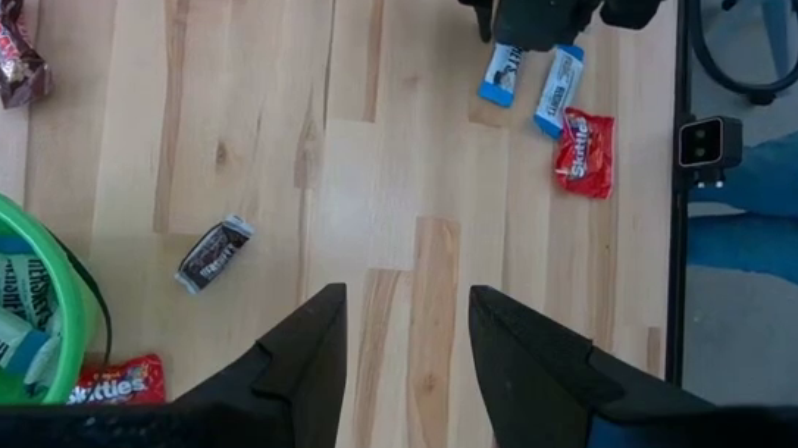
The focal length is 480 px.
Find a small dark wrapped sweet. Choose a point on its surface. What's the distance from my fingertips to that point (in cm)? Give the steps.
Where the fingertips would meet: pixel (411, 305), depth ≈ 11.0 cm
Small dark wrapped sweet: pixel (212, 253), depth ≈ 37.2 cm
Ahead = object depth − fingertip depth = 37.2 − 11.0 = 26.2 cm
Right of the fingertips ≈ -13.1 cm
Down from the fingertips ≈ 0.6 cm
Distance = √(ahead² + right² + down²) = √(26.2² + (-13.1)² + 0.6²) = 29.3 cm
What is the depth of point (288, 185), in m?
0.402
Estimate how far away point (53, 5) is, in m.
0.367
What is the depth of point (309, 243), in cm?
40.4
